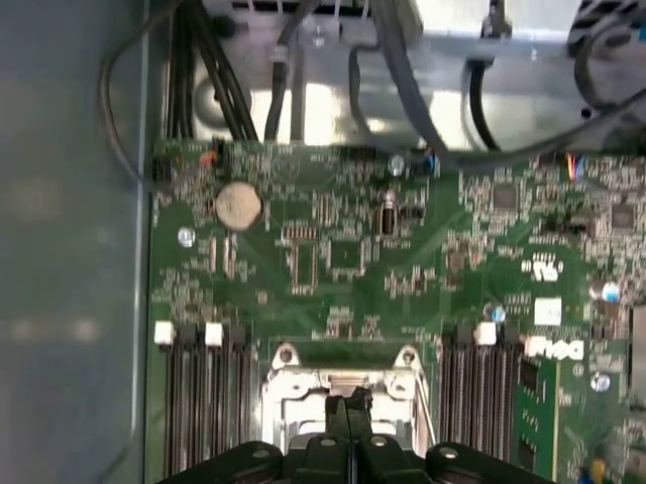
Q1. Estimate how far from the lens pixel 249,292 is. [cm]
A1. 18.3 cm.

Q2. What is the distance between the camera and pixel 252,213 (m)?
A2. 0.177 m.

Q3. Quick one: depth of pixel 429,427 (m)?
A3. 0.182 m.

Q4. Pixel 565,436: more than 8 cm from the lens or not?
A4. Yes.

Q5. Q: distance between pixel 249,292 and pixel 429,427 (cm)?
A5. 10.2 cm.

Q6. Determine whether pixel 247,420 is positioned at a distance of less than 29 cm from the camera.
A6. Yes.

